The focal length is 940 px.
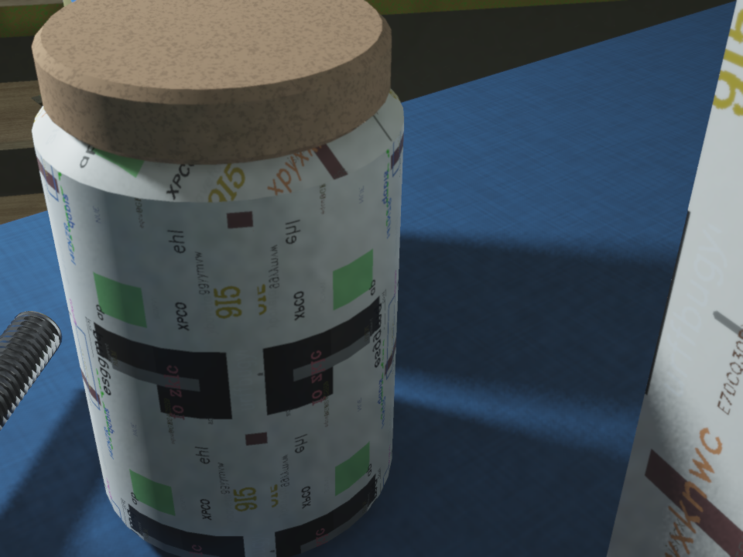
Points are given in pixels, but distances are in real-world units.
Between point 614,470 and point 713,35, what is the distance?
383mm

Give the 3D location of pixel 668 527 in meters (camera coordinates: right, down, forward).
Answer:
(0.054, 0.046, 0.172)

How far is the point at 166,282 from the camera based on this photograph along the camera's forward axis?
185mm

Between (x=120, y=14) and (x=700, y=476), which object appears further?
(x=120, y=14)

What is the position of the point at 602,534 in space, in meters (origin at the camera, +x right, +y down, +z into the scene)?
(0.061, 0.068, 0.248)

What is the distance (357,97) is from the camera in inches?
7.15

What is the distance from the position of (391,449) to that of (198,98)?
0.409ft

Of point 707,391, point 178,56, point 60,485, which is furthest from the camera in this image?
point 60,485

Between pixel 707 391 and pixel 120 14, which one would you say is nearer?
pixel 707 391

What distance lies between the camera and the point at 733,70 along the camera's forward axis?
0.132 m

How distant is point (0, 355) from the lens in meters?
0.264

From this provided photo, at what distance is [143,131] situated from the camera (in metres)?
0.170

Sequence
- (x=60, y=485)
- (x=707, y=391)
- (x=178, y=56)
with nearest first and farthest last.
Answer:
(x=707, y=391) → (x=178, y=56) → (x=60, y=485)

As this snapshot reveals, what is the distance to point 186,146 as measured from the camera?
6.72 inches

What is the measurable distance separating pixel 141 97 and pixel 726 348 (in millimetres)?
107

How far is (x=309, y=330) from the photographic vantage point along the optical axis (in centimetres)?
19.7

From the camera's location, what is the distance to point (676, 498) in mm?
168

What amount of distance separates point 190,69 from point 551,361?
0.175 m

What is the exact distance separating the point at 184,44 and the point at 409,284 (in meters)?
0.173

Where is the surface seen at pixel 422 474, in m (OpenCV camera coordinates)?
(0.014, 0.055, 0.265)

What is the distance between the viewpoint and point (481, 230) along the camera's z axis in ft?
1.230

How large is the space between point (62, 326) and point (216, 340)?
0.147 metres

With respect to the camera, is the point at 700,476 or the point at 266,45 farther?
the point at 266,45
